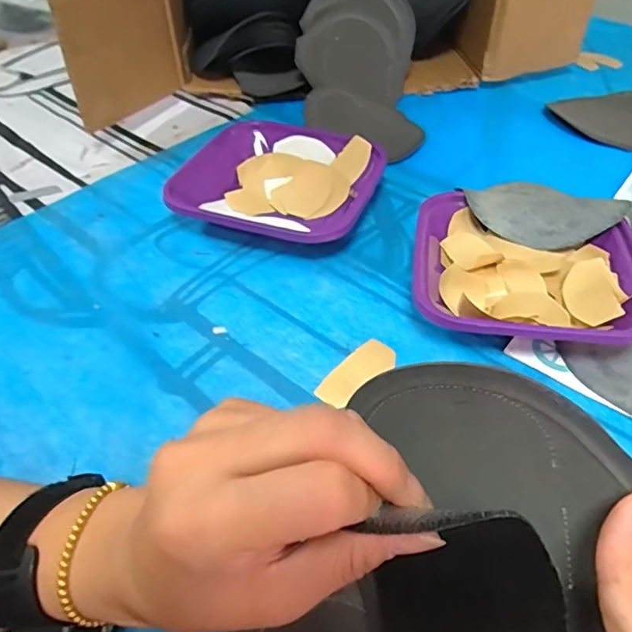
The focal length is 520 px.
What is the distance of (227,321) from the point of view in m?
0.432

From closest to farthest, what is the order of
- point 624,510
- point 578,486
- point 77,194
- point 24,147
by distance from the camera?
point 624,510 < point 578,486 < point 77,194 < point 24,147

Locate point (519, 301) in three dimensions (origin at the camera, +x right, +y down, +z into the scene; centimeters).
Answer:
(16.7, -1.2, 41.4)

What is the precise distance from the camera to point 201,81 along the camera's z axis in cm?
73.6

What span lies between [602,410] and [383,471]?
0.264 meters

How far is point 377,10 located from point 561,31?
27.7cm

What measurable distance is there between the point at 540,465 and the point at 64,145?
0.639 metres

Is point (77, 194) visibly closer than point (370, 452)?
No

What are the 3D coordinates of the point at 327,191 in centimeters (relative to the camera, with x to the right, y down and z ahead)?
(1.3, -12.7, 53.9)

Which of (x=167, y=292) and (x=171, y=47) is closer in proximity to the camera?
(x=167, y=292)

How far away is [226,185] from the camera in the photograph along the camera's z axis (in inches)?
22.12

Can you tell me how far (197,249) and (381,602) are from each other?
35.7cm

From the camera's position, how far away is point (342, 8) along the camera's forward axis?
71.4 centimetres

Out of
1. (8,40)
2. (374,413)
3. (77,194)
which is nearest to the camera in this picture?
(374,413)

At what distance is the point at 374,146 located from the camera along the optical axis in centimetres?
55.4

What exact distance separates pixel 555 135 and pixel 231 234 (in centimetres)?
43.9

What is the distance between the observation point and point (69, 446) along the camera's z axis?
0.351 m

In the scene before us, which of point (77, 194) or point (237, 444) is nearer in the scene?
point (237, 444)

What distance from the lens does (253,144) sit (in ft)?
1.952

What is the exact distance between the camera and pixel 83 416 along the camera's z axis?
0.365 m

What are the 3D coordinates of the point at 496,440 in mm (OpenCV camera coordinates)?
(71, 49, 197)

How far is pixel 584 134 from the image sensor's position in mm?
655

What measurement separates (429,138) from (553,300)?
319 mm
